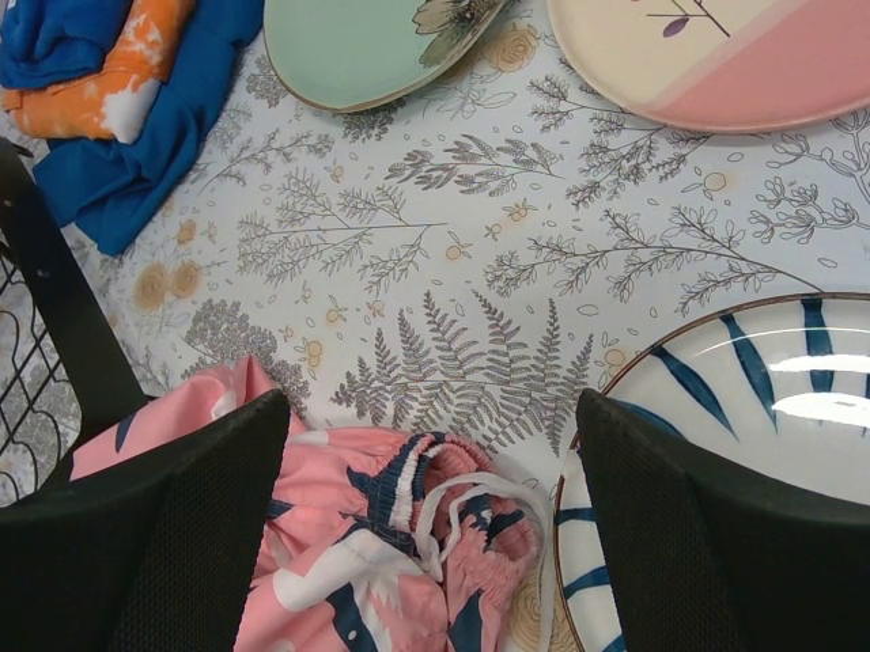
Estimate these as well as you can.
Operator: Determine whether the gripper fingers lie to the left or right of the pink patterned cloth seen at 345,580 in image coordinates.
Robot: right
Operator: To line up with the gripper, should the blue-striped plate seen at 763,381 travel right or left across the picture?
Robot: left
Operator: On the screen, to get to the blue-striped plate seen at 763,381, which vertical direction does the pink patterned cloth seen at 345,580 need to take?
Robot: up
